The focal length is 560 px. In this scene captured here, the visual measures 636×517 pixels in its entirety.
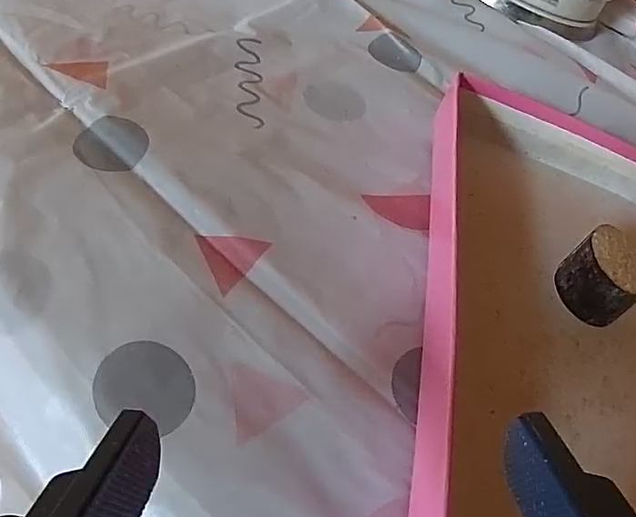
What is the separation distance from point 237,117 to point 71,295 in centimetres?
10.9

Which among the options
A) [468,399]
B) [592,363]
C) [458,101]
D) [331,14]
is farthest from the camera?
[331,14]

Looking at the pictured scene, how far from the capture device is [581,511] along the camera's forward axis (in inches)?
2.99

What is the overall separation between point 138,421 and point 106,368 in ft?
0.198

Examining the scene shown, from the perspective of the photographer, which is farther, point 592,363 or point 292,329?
point 592,363

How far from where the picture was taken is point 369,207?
223 millimetres

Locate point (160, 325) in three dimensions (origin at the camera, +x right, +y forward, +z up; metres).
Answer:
(-0.049, 0.169, -0.021)

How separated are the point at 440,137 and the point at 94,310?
156mm

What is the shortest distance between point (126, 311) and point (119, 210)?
0.040 meters

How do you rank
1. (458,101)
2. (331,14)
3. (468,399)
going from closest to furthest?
(468,399), (458,101), (331,14)

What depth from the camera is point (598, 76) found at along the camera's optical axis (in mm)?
344

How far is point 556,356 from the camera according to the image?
7.90 inches

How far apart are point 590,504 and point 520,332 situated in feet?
0.425

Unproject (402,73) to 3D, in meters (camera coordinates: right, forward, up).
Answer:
(0.045, 0.289, 0.100)

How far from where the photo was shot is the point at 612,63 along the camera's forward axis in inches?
15.64

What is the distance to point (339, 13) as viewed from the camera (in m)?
0.302

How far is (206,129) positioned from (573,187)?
185mm

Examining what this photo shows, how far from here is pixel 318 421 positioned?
6.44 inches

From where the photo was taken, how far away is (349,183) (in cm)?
22.9

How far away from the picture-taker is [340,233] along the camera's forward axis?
210mm

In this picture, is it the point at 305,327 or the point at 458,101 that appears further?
the point at 458,101

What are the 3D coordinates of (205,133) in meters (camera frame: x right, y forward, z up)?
(-0.046, 0.223, 0.051)

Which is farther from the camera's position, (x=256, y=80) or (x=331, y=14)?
(x=331, y=14)
